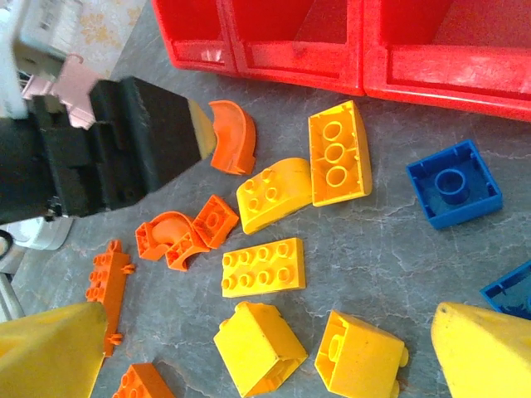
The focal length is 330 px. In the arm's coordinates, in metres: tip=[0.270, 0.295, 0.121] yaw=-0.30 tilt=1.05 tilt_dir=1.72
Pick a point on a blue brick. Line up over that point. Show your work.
Blue brick: at (454, 185)
Spot straight below the gripper: (375, 329)
Error right in the image ≈ 0.048 m
Error up in the image ≈ 0.065 m
Image right, in the arm's axes = (cos(yaw), sin(yaw)) = (cos(-0.30), sin(-0.30)) = (0.955, -0.296)
Image up, in the arm's axes = (-sin(yaw), cos(yaw)) = (0.296, 0.955)
Move = error right × image right + error up × image up = 0.048 × (0.955, -0.296) + 0.065 × (0.296, 0.955) = (0.065, 0.048) m
Target = tip + move = (0.270, 0.295) + (0.065, 0.048) = (0.335, 0.343) m
Length of the move = √(0.065² + 0.048²) = 0.081 m
Lined up to begin with (within 0.02 m)? 0.081 ≥ 0.02, so no
